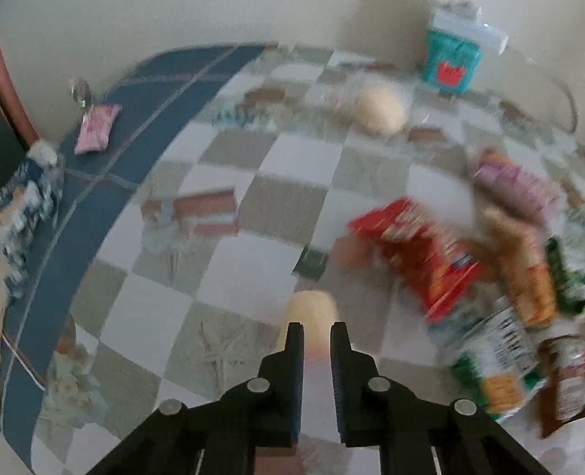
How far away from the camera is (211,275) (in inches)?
7.89

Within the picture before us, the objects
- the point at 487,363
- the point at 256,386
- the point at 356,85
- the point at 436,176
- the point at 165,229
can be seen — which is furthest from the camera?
the point at 356,85

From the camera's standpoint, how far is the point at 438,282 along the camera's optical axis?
144 mm

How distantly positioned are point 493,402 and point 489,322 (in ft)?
0.181

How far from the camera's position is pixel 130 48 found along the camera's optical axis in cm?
48.3

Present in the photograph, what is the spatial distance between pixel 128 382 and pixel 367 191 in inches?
9.66

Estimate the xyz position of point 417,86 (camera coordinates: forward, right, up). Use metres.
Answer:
(0.343, 0.177, 0.226)

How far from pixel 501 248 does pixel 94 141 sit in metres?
0.457

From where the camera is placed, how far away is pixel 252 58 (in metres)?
0.398

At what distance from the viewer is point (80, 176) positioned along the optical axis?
10.92 inches

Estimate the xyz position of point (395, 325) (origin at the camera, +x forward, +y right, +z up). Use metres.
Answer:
(0.174, 0.069, -0.059)

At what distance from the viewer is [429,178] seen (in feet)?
0.801

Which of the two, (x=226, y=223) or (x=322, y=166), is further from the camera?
(x=322, y=166)

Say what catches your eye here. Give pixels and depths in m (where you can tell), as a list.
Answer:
- checked table (241,274): 0.200 m
- small pale snack (312,310)

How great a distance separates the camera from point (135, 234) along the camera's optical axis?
0.224 metres

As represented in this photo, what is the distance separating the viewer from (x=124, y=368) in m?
0.164

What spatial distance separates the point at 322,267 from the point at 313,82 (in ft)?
0.896

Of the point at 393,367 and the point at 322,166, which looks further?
the point at 322,166
